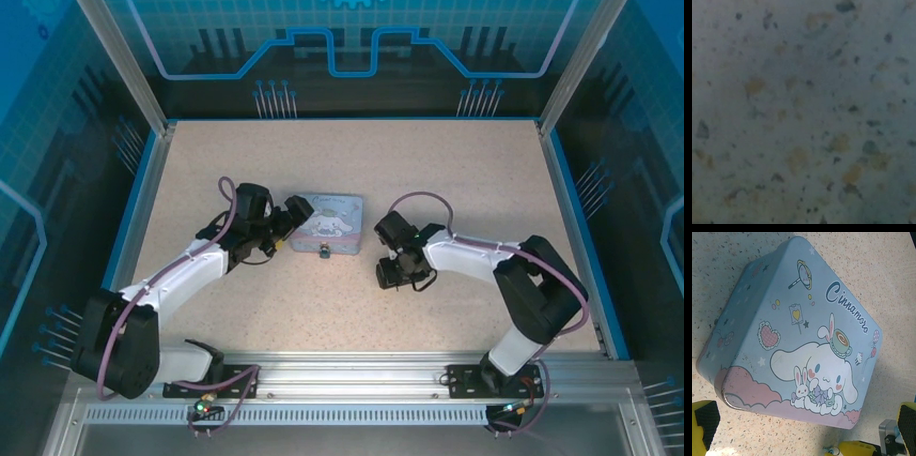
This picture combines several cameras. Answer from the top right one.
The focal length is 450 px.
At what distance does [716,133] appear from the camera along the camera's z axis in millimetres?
90

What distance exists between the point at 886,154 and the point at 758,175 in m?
0.026

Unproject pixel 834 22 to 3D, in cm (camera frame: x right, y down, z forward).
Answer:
(0.5, -1.6, 8.5)

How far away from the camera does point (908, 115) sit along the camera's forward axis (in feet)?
0.298

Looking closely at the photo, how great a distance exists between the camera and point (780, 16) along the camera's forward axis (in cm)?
8.4

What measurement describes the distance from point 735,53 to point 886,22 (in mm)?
28

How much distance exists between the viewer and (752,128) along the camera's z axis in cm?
9.0

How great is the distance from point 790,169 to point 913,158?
0.024 meters

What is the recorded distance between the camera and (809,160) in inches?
3.63

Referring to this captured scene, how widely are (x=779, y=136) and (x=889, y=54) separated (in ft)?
0.085

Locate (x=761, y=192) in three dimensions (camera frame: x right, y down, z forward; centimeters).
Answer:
(-0.9, 1.7, 9.4)

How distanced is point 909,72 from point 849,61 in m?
0.011

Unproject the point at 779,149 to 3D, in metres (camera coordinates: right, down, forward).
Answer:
(-0.005, 0.007, 0.091)

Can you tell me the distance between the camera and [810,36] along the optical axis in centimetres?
8.5

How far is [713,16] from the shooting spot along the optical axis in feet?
0.272

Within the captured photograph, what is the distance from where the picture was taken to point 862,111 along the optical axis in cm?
9.0

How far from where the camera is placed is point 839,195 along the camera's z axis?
9.5 centimetres
